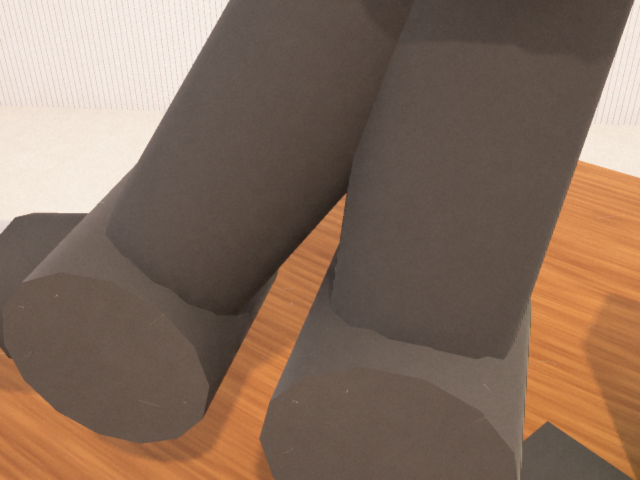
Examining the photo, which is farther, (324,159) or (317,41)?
(324,159)

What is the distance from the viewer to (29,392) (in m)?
0.550

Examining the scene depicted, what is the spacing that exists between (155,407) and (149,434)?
0.82 inches

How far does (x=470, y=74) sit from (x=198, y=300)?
0.538 feet

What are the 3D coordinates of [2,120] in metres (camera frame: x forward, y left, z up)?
(2.759, 1.144, 0.430)

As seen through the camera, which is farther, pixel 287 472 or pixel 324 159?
pixel 287 472

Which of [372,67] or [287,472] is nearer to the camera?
[372,67]

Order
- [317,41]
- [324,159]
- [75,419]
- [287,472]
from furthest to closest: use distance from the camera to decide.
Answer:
[75,419]
[287,472]
[324,159]
[317,41]

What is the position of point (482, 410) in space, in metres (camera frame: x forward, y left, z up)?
(0.268, -0.057, -0.060)

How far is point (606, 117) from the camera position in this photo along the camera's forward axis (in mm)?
2695

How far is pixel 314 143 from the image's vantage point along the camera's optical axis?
25.9 cm

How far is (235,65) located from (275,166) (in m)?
0.037

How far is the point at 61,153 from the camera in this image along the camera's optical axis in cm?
255.0

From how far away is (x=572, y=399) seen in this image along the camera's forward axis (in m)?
0.542

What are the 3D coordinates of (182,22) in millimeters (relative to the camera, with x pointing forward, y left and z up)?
(2624, 471, 745)

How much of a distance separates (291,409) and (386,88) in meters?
0.128

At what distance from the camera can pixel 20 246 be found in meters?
0.369

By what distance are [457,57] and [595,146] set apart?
8.305ft

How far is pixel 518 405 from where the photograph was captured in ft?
0.965

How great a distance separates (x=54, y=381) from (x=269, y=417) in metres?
0.124

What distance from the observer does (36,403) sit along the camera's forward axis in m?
0.542

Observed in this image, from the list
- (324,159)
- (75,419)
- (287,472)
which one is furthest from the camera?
(75,419)

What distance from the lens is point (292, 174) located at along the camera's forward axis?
271mm
